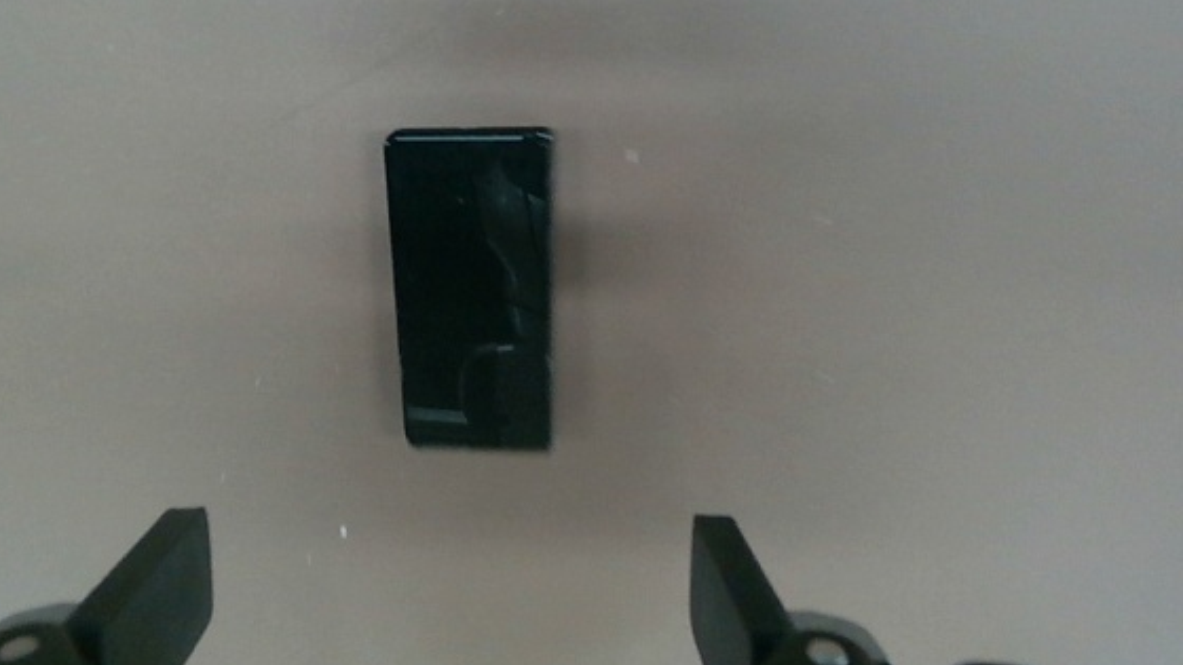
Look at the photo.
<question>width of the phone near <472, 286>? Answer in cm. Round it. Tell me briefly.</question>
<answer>In reality, the phone near <472, 286> is 7 centimeters wide.</answer>
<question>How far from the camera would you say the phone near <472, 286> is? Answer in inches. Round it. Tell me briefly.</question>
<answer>Seen from the camera, the phone near <472, 286> lies at a depth of 14 inches.</answer>
